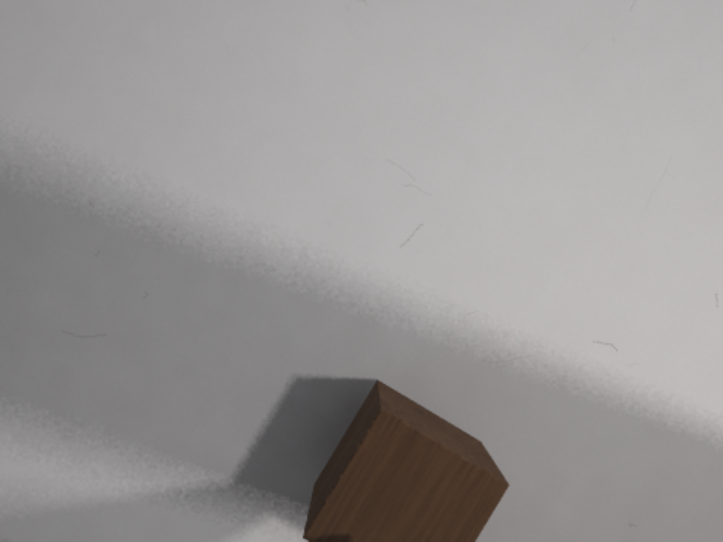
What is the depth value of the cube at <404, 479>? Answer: 0.155 m
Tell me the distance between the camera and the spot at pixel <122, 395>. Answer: 0.194 m
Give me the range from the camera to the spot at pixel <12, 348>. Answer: 0.193 m
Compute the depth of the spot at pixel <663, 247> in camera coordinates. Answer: 0.192 m
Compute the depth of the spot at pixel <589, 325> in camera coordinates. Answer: 0.193 m
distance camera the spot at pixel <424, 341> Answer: 0.193 m
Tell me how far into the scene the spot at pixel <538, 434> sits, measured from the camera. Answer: 0.193 m
